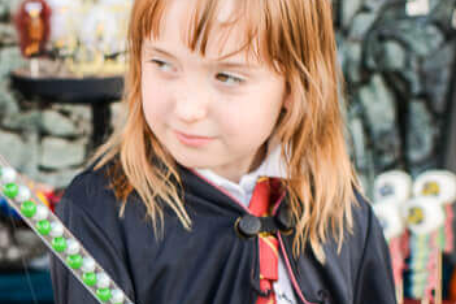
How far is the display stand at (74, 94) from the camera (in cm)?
282.0
